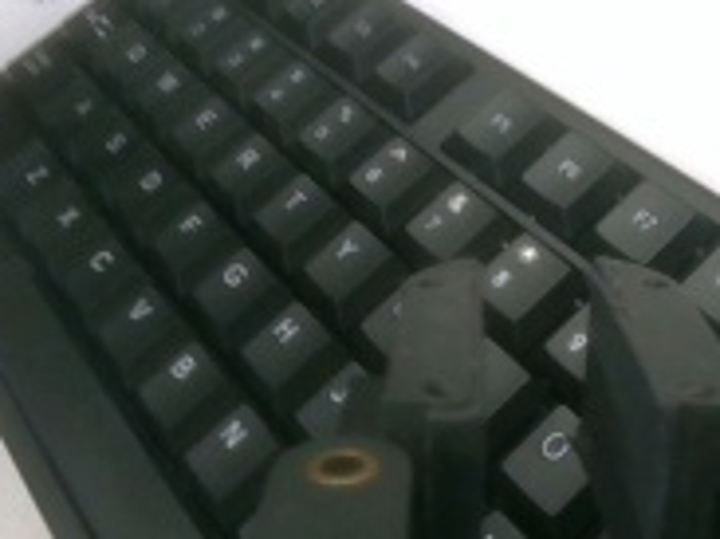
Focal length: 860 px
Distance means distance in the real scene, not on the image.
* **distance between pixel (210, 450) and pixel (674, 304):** 0.093 meters
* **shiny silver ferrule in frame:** No
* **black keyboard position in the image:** (214, 194)
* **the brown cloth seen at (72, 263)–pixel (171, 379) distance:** Not found
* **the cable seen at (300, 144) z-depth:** Not found
